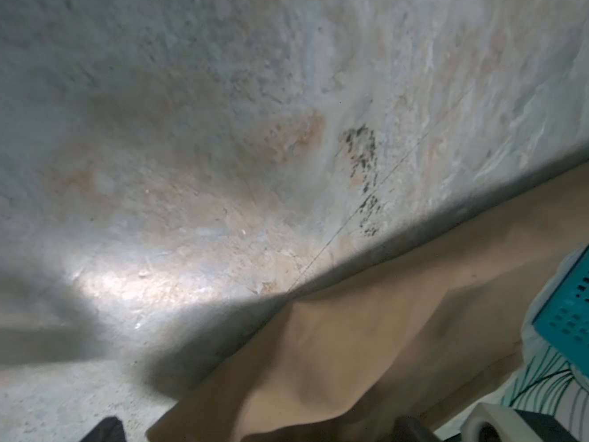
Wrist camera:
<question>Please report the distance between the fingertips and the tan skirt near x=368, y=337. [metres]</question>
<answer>0.080</answer>
